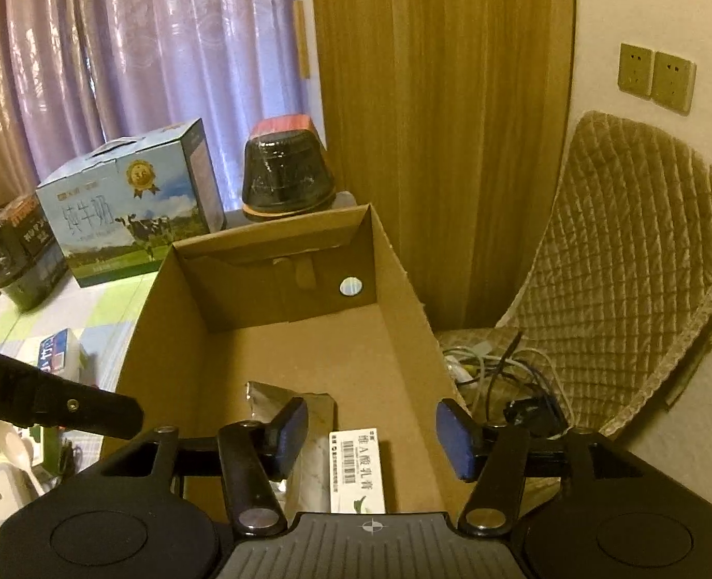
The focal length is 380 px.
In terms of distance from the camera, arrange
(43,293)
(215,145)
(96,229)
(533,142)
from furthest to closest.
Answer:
1. (215,145)
2. (533,142)
3. (43,293)
4. (96,229)

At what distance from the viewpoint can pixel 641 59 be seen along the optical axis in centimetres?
42.4

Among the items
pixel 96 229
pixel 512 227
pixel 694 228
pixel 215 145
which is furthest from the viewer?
pixel 215 145

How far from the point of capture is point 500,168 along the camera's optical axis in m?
0.742

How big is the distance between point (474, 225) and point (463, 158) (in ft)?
0.528

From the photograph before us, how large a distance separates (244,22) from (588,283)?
52.58 inches

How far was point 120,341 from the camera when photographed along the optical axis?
45.1 centimetres

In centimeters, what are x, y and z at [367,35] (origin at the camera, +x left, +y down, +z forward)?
(-1.4, -42.7, 55.2)

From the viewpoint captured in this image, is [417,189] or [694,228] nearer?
[694,228]

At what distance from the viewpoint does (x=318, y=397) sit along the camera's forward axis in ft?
1.149

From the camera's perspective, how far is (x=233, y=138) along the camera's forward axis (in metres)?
1.359

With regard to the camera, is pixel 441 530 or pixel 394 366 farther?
pixel 394 366

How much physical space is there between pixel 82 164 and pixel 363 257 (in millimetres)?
471

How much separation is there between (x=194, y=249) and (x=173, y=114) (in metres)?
1.245

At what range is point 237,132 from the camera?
4.419 ft

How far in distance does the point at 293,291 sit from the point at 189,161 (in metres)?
0.248

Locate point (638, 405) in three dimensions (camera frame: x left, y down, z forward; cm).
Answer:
(-44.1, 17.5, 46.8)

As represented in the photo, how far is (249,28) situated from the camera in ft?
3.646

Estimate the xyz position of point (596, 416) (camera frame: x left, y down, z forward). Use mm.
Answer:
(-431, 223, 573)

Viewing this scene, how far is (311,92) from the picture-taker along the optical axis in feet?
2.963

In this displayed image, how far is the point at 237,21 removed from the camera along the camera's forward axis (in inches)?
43.08

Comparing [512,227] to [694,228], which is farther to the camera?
[512,227]

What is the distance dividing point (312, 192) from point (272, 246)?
0.127 meters
